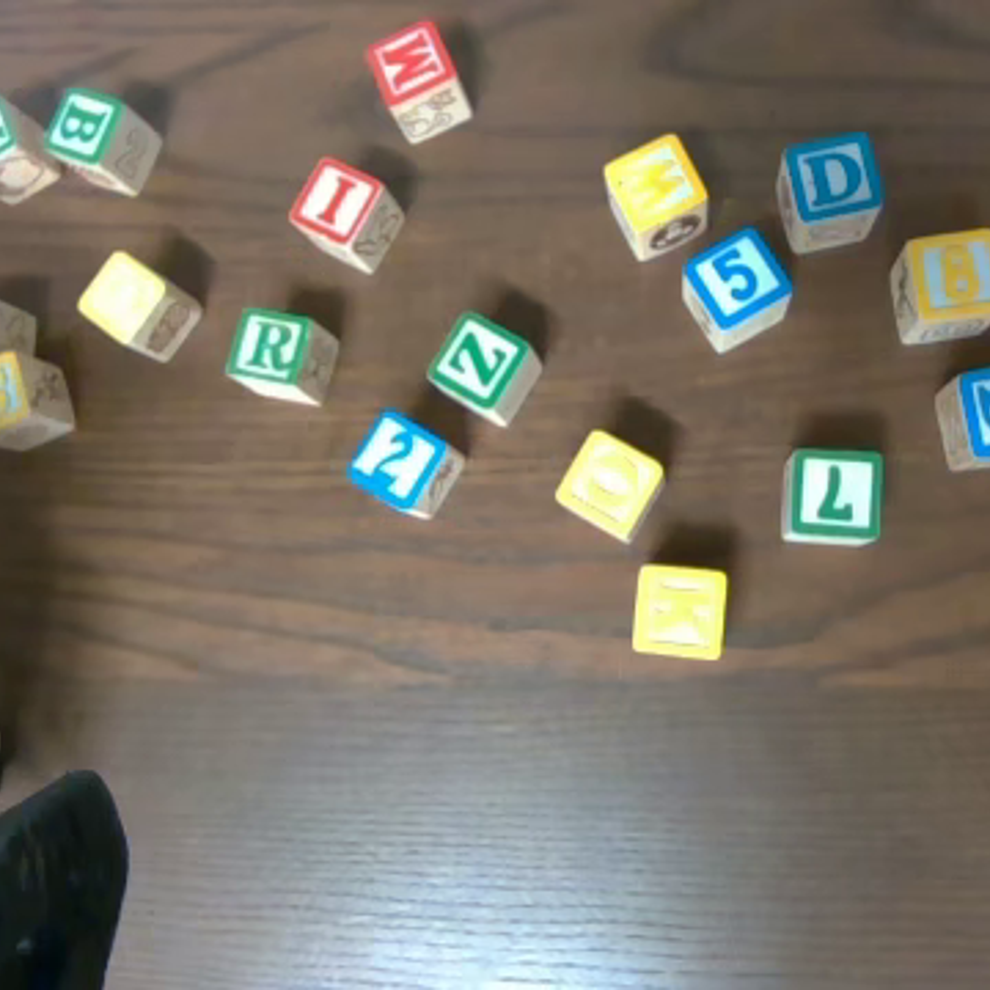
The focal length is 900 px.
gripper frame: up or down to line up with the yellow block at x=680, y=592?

down

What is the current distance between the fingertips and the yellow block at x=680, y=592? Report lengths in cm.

22.1

